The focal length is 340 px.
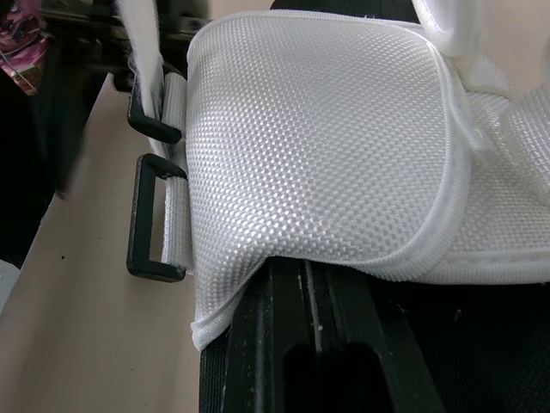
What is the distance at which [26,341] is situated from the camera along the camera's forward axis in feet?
0.407

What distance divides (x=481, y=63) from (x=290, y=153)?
0.223ft

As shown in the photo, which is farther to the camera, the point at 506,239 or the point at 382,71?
the point at 382,71

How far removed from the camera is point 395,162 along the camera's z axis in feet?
0.235

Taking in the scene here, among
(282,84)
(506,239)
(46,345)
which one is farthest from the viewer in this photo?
(46,345)

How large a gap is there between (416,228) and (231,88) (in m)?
0.060

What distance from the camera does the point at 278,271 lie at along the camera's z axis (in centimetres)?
6.1

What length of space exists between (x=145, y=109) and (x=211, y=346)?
0.071 meters

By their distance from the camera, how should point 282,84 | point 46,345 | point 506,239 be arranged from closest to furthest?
point 506,239
point 282,84
point 46,345

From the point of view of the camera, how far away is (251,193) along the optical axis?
7.0cm

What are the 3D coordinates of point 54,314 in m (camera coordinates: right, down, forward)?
(-0.085, 0.041, 0.128)

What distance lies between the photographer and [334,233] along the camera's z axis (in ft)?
0.201

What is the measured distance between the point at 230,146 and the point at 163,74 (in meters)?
0.052

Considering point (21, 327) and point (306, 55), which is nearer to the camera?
point (306, 55)

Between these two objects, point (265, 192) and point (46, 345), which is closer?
point (265, 192)

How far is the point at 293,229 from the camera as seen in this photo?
62 millimetres

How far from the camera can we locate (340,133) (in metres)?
0.076

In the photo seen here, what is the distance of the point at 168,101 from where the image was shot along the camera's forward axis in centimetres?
10.8

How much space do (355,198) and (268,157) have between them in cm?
2.1

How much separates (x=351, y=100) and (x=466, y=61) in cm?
3.8

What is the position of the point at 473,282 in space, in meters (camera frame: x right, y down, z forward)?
(0.042, 0.016, 0.071)

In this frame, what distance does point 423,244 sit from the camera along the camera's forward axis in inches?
2.48

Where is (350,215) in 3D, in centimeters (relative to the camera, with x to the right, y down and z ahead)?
(1.4, 0.1, 6.3)
